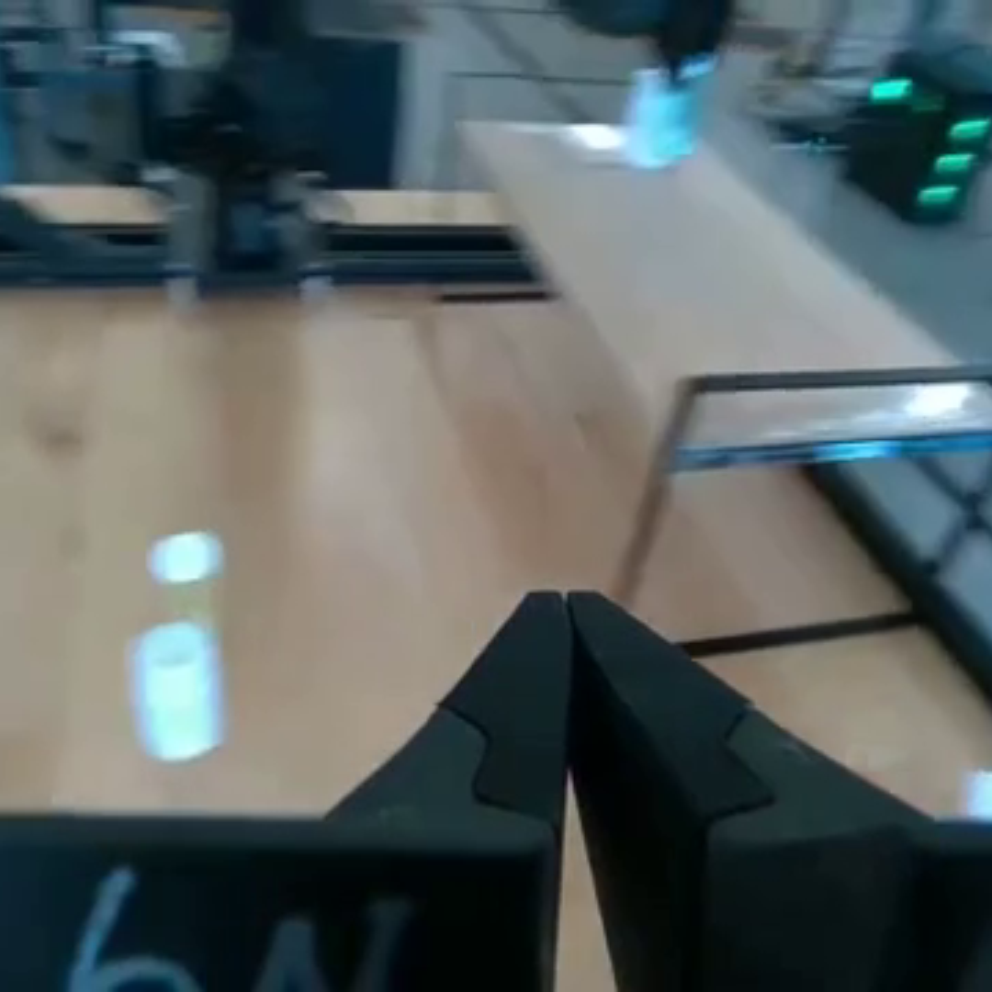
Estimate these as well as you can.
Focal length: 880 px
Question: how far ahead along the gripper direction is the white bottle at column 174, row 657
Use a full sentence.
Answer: The forward offset of the white bottle at column 174, row 657 from the gripper's fingertips along the approach axis is 23cm.

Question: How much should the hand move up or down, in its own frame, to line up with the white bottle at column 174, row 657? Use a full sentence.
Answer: The TCP, moving up or down in the gripper's frame to center on the white bottle at column 174, row 657, needs to go 14cm down.

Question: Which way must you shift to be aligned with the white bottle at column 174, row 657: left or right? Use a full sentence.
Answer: The lateral correction needed for the white bottle at column 174, row 657 is to the left.

